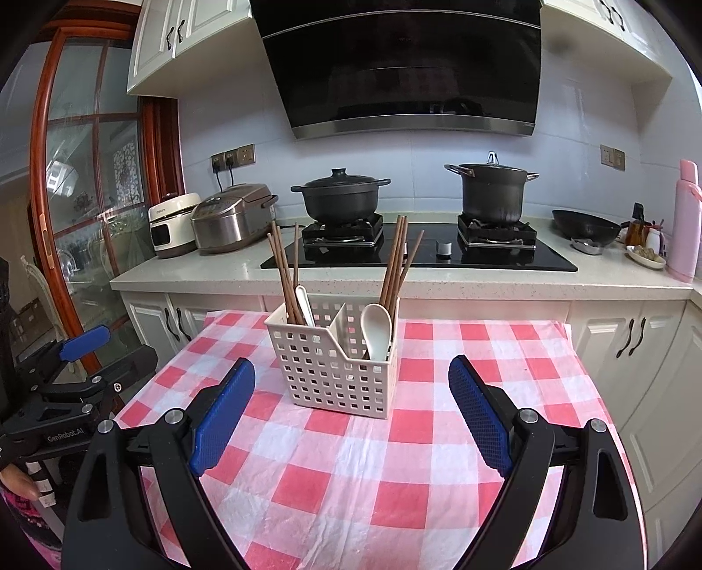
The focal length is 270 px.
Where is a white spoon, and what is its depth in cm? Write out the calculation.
Pixel: (377, 329)
Endpoints: (362, 332), (392, 332)
Apparent size = 392 - 362 = 30 px
Physical size ≈ 3.5 cm
Depth = focal length * physical size / apparent size = 270 * 3.5 / 30 = 31.5 cm
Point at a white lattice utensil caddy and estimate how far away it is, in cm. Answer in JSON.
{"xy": [335, 363], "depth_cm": 31.1}
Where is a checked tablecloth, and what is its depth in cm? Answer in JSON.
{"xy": [351, 473], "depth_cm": 26.2}
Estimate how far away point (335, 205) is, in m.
0.720
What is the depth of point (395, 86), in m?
0.698
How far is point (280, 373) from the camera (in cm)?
43.8
